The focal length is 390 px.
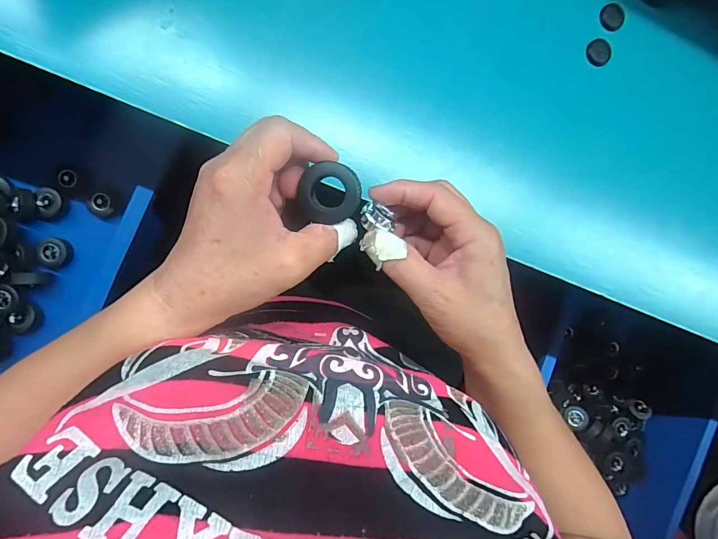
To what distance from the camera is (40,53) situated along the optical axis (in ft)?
0.84

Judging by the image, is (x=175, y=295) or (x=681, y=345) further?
(x=681, y=345)

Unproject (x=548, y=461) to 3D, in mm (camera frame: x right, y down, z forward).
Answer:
(134, 136, 276)

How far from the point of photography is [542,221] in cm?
32.9

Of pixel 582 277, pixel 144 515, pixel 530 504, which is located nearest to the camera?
pixel 144 515

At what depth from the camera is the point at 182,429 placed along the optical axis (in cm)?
16.2

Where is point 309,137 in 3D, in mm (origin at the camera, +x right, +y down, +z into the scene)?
(-28, -75, 221)

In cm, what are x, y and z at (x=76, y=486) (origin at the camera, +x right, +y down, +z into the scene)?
(-10.5, 8.0, 14.4)

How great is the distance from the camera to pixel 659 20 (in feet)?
1.20

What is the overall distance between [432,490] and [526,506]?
5.7 cm

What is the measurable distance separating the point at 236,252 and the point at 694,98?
463 millimetres

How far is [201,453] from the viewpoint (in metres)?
0.15

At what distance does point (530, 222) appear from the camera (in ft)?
1.07

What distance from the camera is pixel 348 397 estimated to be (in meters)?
0.21

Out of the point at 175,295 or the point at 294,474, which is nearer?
the point at 294,474

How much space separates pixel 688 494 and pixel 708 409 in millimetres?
133

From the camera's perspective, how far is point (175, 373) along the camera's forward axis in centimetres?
18.7

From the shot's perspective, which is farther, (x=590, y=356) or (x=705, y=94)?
(x=590, y=356)

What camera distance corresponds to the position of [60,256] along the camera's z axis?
0.48m

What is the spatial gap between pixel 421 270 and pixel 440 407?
0.08 meters

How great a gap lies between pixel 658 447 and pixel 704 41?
23.13 inches

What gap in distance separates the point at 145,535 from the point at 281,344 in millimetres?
122

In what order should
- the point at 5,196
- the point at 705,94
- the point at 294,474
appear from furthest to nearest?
1. the point at 5,196
2. the point at 705,94
3. the point at 294,474
